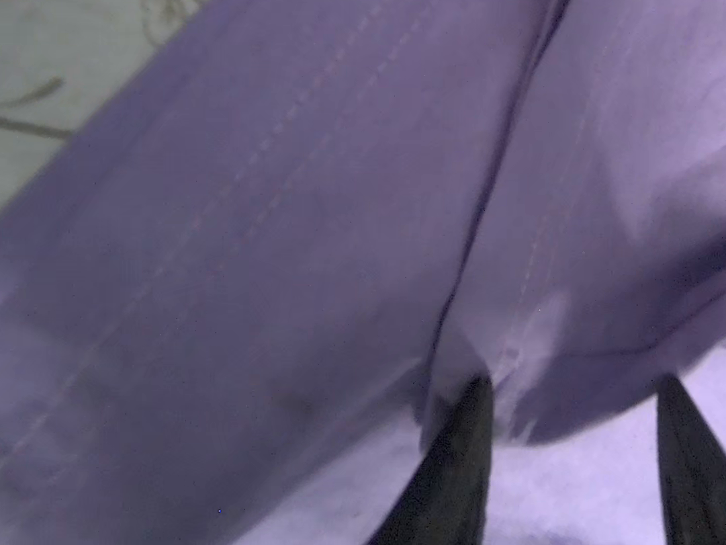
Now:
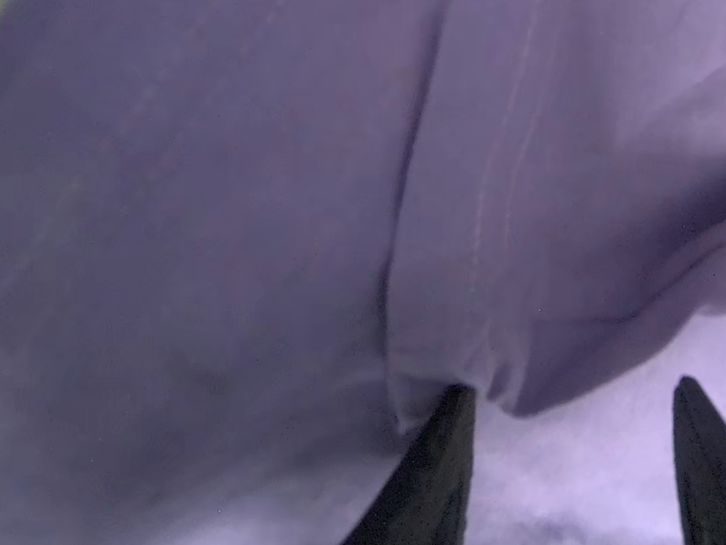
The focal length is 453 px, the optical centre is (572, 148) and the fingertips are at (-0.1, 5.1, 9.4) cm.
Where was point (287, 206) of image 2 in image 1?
[371, 247]
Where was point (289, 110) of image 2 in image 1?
[381, 164]
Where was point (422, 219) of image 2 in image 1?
[483, 264]
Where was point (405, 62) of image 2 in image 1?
[486, 127]
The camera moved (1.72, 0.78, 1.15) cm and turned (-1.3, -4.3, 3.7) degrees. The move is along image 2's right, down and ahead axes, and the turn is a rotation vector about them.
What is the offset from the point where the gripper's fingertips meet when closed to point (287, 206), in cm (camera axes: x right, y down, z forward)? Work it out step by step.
In image 1: (371, 247)
Lens distortion: small
With the camera's turn undone = (371, 247) rotated by (1.3, 4.3, -3.7) degrees = (417, 245)
Disparity in x = 417 - 287 = 130 px
Pixels from centre = 417 - 572 = -155 px
Depth = (focal length · move right - pixels from centre · move ahead) / disparity = (453 · 1.72 - (-155) · 1.15) / 130 = (779.16 - (-178.25)) / 130 = 957.41 / 130 = 7.4 cm
Right of the camera = (x - centre x) · depth / focal length = (287 - 572) · 7.4 / 453 = -4.7 cm
Down from the camera = (y - centre y) · depth / focal length = (206 - 148) · 7.4 / 453 = 0.9 cm
From the fingertips = (right, down, depth) - fingertips = (-4.7, 0.9, 7.4) - (-0.1, 5.1, 9.4) = (-4.6, -4.2, -2.0) cm
Between the fingers? no
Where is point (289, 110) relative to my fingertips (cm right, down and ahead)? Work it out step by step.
In image 1: (381, 164)
Lens distortion: small
With the camera's turn undone = (381, 164) rotated by (1.3, 4.3, -3.7) degrees = (421, 164)
Disparity in x = 421 - 289 = 132 px
Pixels from centre = 421 - 572 = -151 px
Depth = (focal length · move right - pixels from centre · move ahead) / disparity = (453 · 1.72 - (-151) · 1.15) / 132 = (779.16 - (-173.65)) / 132 = 952.81 / 132 = 7.2 cm
Right of the camera = (x - centre x) · depth / focal length = (289 - 572) · 7.2 / 453 = -4.5 cm
Down from the camera = (y - centre y) · depth / focal length = (110 - 148) · 7.2 / 453 = -0.6 cm
From the fingertips = (right, down, depth) - fingertips = (-4.5, -0.6, 7.2) - (-0.1, 5.1, 9.4) = (-4.4, -5.7, -2.2) cm
Between the fingers? no
